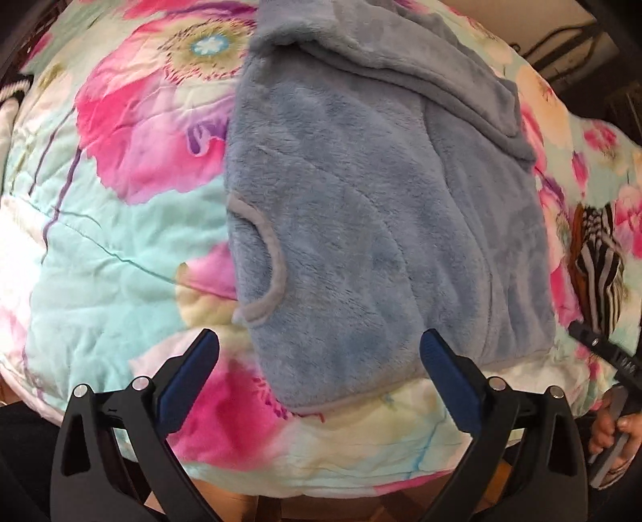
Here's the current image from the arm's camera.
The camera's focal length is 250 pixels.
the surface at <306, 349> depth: 12.2 cm
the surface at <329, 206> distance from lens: 14.3 cm
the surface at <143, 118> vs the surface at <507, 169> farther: the surface at <507, 169>
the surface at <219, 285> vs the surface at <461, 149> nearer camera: the surface at <219, 285>
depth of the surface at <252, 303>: 12.0 cm
